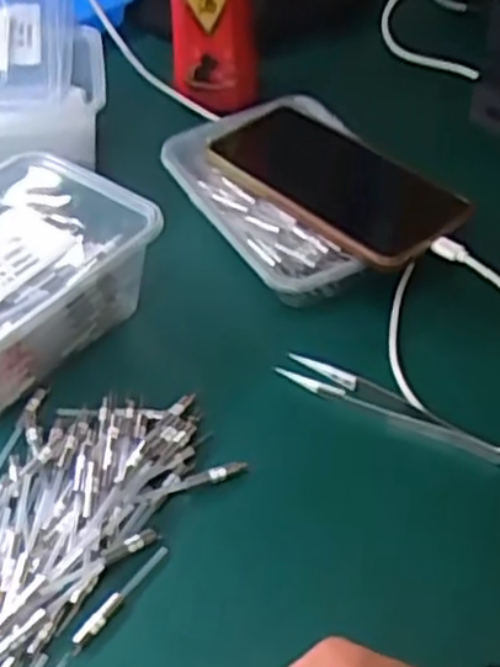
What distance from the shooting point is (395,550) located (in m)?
0.421

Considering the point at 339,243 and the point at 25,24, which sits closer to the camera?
the point at 339,243

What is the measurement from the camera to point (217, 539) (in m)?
0.411

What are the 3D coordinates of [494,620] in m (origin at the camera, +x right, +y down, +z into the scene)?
(0.120, 0.140, 0.406)

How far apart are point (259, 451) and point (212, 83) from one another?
33.0 cm

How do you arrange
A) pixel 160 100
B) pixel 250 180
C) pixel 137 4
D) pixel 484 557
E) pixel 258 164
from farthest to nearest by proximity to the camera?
pixel 137 4, pixel 160 100, pixel 258 164, pixel 250 180, pixel 484 557

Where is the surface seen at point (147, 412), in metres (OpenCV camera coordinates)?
(-0.055, 0.042, 0.451)

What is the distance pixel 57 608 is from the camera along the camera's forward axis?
368 millimetres

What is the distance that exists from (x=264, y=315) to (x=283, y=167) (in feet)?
0.469

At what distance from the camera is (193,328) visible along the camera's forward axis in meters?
0.511

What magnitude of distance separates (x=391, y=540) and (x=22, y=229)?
10.09 inches

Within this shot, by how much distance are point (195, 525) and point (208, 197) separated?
0.748 feet

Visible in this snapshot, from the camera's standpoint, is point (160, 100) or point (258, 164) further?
point (160, 100)

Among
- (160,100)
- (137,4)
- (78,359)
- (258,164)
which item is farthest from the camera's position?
(137,4)

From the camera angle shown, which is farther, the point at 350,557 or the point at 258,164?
the point at 258,164

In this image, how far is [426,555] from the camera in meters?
0.420

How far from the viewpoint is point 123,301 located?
1.675ft

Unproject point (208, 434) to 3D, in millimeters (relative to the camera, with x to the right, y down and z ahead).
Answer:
(-22, 53, 445)

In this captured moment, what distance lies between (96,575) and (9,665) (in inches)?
2.10

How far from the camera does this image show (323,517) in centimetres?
42.6

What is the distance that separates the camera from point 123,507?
40.3 cm

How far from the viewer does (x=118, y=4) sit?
79.5cm

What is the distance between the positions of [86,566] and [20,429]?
0.325 feet
